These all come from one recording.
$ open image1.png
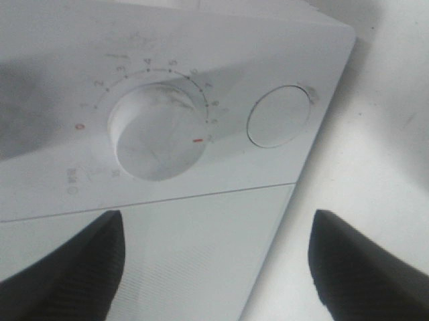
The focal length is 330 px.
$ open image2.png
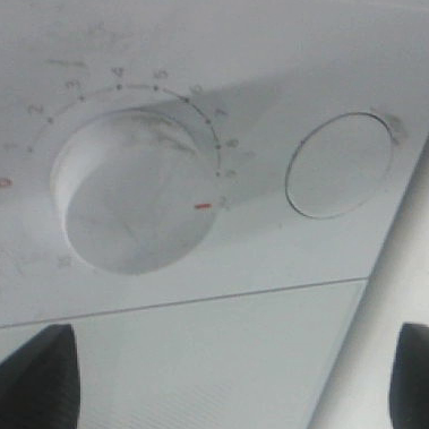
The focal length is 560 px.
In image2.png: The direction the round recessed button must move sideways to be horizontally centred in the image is left.
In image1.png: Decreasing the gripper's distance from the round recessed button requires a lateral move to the right.
